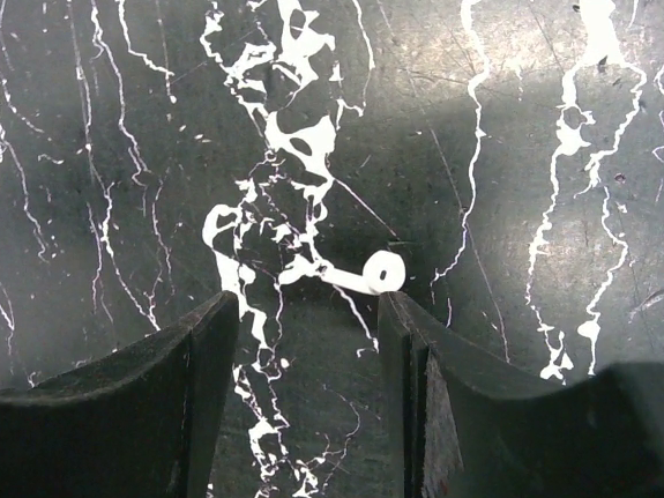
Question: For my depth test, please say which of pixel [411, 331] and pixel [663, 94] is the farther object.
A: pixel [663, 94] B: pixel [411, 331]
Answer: A

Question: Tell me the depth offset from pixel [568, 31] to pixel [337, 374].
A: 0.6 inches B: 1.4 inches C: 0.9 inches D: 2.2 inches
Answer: D

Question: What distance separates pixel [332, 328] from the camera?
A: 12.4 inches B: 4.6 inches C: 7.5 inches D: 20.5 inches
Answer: C

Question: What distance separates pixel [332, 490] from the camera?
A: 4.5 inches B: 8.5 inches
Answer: B

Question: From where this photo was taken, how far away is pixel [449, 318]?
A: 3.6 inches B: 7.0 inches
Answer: B

